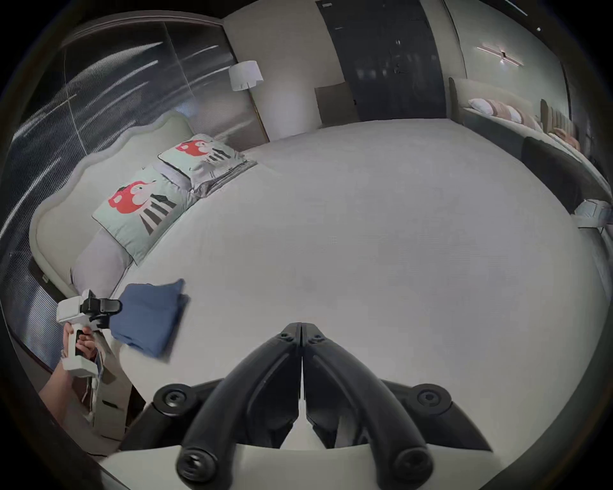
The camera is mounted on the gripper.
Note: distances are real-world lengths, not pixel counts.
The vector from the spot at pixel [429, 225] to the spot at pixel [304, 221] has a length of 237 millimetres.
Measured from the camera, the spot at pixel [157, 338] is 246 millimetres away.
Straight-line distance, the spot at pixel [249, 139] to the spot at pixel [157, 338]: 2454 millimetres.
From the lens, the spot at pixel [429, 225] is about 265 millimetres away.
